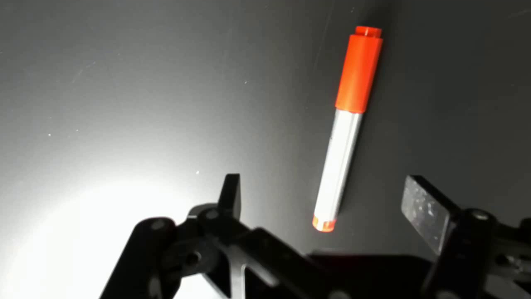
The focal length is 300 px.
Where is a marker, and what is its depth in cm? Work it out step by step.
Pixel: (347, 128)
Edges: (323, 232), (368, 27)
Size in pixels = √((368 − 323)² + (232 − 27)²) = 210 px
Physical size ≈ 13.9 cm
Distance from the camera = focal length × physical size ÷ size in pixels = 300 × 13.9 ÷ 210 = 19.9 cm
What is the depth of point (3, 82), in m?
0.211
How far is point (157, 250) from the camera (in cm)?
9.5
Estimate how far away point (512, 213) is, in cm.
22.6
